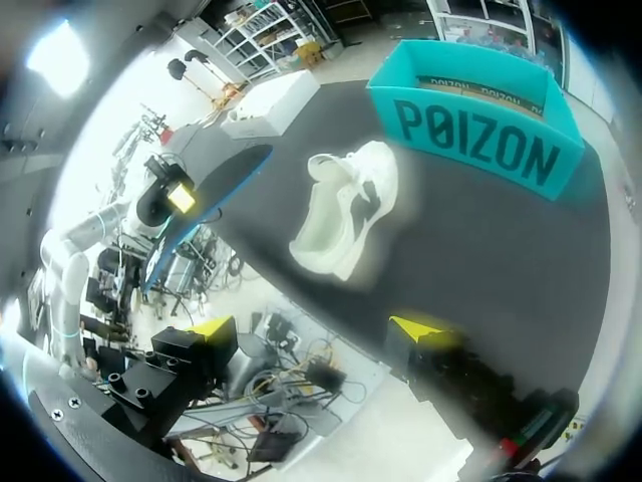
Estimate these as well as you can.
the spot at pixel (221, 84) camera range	363 centimetres
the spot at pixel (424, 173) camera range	36 centimetres
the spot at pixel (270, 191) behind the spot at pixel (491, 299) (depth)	34 centimetres
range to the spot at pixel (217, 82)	352 centimetres
